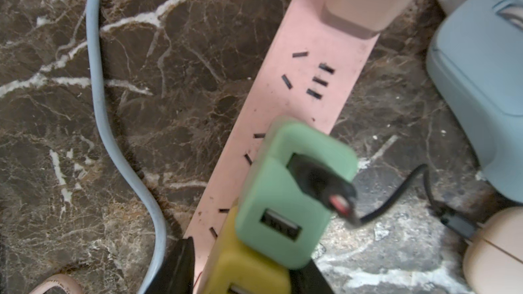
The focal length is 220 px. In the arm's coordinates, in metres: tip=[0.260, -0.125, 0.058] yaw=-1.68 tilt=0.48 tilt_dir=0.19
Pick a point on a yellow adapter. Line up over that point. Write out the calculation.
Yellow adapter: at (241, 291)
Spot straight below the gripper: (236, 251)
Offset right in the picture ~ 0.005 m
Offset up in the picture ~ 0.003 m
Picture right, in the arm's axes = (cos(yaw), sin(yaw)) = (cos(-1.68), sin(-1.68)) = (-0.109, -0.994)
Picture up, in the arm's axes = (-sin(yaw), cos(yaw)) = (0.994, -0.109)
Move = offset right * picture right + offset up * picture up = 0.005 * (-0.109, -0.994) + 0.003 * (0.994, -0.109) = (0.002, -0.005) m
New position = tip + move = (0.260, -0.125) + (0.002, -0.005) = (0.262, -0.130) m
Length of the move = sqrt(0.002**2 + (-0.005)**2) = 0.005 m
Lined up before moving (within 0.02 m)? 0.005 < 0.02, so yes
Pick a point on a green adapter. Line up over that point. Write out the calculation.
Green adapter: at (287, 187)
Spot straight below the gripper: (236, 251)
Offset right in the picture ~ 0.018 m
Offset up in the picture ~ 0.033 m
Picture right, in the arm's axes = (cos(yaw), sin(yaw)) = (cos(-1.68), sin(-1.68)) = (-0.109, -0.994)
Picture up, in the arm's axes = (-sin(yaw), cos(yaw)) = (0.994, -0.109)
Move = offset right * picture right + offset up * picture up = 0.018 * (-0.109, -0.994) + 0.033 * (0.994, -0.109) = (0.031, -0.021) m
New position = tip + move = (0.260, -0.125) + (0.031, -0.021) = (0.291, -0.146) m
Length of the move = sqrt(0.031**2 + (-0.021)**2) = 0.037 m
Lined up before moving (within 0.02 m)? 0.037 >= 0.02, so no
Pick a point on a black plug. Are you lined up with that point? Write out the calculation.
Black plug: at (317, 181)
Spot straight below the gripper: (236, 251)
Offset right in the picture ~ 0.026 m
Offset up in the picture ~ 0.037 m
Picture right, in the arm's axes = (cos(yaw), sin(yaw)) = (cos(-1.68), sin(-1.68)) = (-0.109, -0.994)
Picture up, in the arm's axes = (-sin(yaw), cos(yaw)) = (0.994, -0.109)
Move = offset right * picture right + offset up * picture up = 0.026 * (-0.109, -0.994) + 0.037 * (0.994, -0.109) = (0.034, -0.030) m
New position = tip + move = (0.260, -0.125) + (0.034, -0.030) = (0.294, -0.155) m
Length of the move = sqrt(0.034**2 + (-0.030)**2) = 0.045 m
Lined up (within 0.02 m)? 0.045 >= 0.02, so no
